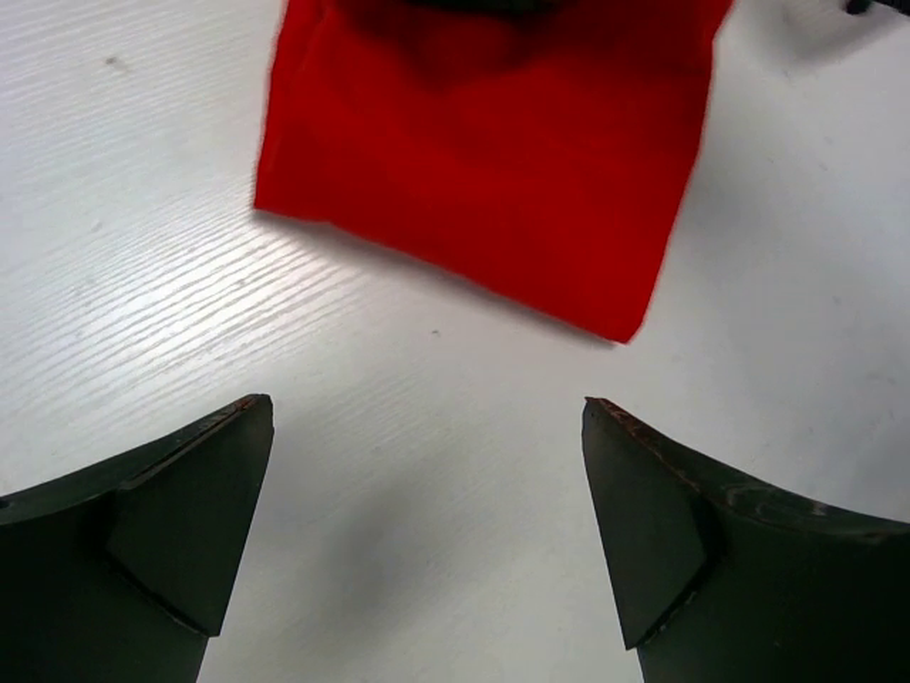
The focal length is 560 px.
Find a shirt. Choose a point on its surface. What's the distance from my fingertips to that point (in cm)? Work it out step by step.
Where the fingertips would meet: at (424, 409), depth ≈ 14.9 cm
Shirt: at (484, 143), depth ≈ 28.1 cm
Ahead = object depth - fingertip depth = 28.1 - 14.9 = 13.2 cm
Right of the fingertips ≈ 2.5 cm
Down from the fingertips ≈ -11.9 cm
Total distance = √(ahead² + right² + down²) = √(13.2² + 2.5² + (-11.9)²) = 17.9 cm
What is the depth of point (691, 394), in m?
0.363
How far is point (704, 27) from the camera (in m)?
0.307
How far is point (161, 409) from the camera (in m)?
0.259
